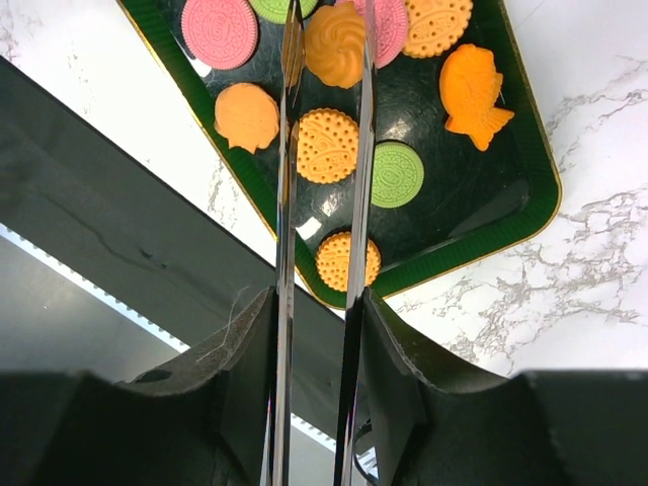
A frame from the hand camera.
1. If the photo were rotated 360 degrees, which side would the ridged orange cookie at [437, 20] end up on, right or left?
Right
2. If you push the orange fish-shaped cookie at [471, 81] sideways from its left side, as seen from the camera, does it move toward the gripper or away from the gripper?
Away from the gripper
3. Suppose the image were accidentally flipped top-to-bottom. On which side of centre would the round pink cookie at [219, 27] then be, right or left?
Left
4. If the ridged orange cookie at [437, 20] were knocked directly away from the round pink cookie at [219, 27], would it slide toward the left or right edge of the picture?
Right
